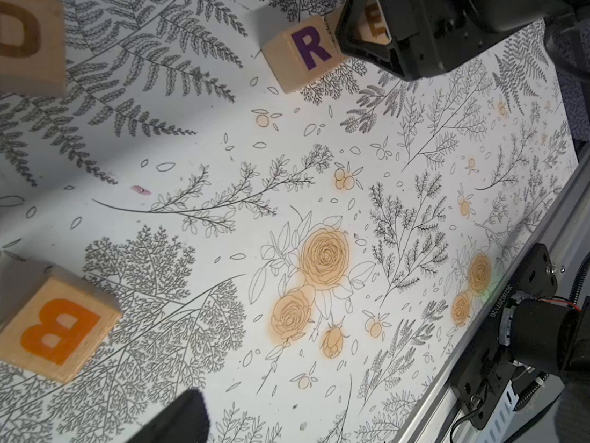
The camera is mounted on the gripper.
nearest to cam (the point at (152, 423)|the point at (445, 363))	The point at (152, 423).
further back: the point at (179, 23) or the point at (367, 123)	The point at (367, 123).
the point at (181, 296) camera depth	21 cm.
